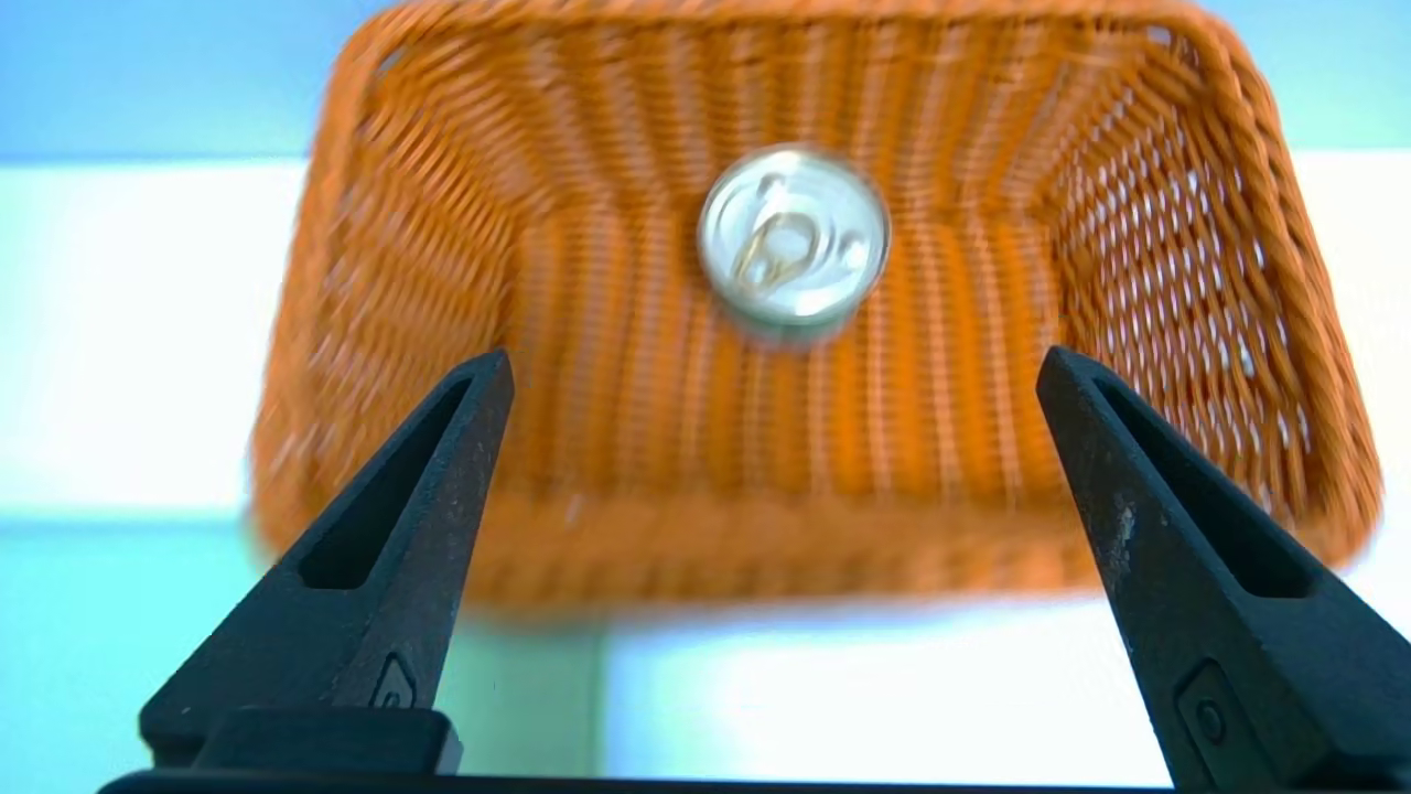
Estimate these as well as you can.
the can at [796, 222] grasp width: 0.07 metres
distance camera to the can at [796, 222]: 0.28 metres
the brown basket at [732, 472] depth from viewpoint: 0.27 metres
